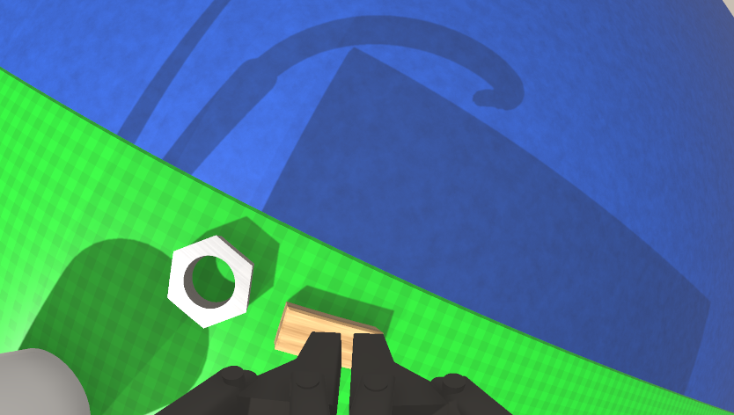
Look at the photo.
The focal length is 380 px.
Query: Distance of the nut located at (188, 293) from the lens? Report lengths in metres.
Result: About 0.162 m
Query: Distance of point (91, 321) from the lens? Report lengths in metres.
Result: About 0.160 m
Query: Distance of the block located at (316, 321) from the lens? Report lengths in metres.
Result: About 0.175 m
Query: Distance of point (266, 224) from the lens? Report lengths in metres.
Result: About 0.190 m
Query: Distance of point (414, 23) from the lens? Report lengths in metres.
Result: About 1.300 m
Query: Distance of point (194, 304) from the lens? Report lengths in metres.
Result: About 0.158 m
